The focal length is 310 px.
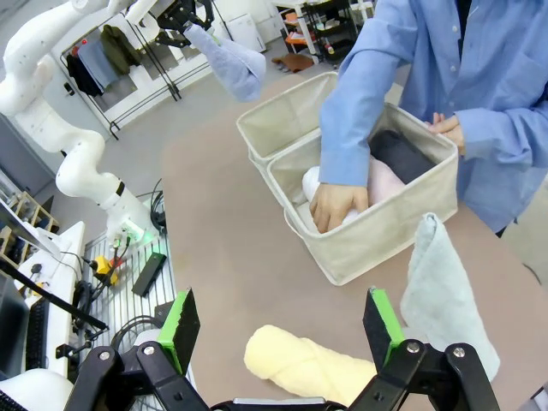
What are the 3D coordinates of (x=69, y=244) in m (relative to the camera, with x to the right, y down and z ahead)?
(-0.864, 0.135, 1.104)

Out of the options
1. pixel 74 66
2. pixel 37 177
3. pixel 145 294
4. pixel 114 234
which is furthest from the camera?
pixel 37 177

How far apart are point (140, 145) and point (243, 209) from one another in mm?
3299

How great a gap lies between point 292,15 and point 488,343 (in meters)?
3.357

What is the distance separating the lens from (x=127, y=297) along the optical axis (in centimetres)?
89.0

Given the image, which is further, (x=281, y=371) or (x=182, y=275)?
(x=182, y=275)

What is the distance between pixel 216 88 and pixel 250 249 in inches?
140.98

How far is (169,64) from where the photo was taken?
13.118 feet

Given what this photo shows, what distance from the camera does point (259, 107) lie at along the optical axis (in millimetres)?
730

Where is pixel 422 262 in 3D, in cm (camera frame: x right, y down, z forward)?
(16.8, 5.7, 32.3)

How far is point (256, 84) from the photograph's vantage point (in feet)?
1.853

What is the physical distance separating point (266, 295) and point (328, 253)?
0.173 meters

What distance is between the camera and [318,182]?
556 millimetres

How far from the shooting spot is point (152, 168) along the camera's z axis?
2.991m

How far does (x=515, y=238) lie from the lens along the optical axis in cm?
125.3

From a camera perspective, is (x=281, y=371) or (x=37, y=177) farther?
(x=37, y=177)

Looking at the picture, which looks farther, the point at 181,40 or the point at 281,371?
the point at 181,40

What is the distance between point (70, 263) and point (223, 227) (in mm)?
747

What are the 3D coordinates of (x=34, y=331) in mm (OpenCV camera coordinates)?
(-870, 433, 819)

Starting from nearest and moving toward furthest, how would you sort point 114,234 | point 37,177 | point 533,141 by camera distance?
point 533,141 → point 114,234 → point 37,177

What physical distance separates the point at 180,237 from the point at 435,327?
609mm

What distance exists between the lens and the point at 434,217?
30.7 centimetres

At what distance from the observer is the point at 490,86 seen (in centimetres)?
42.6
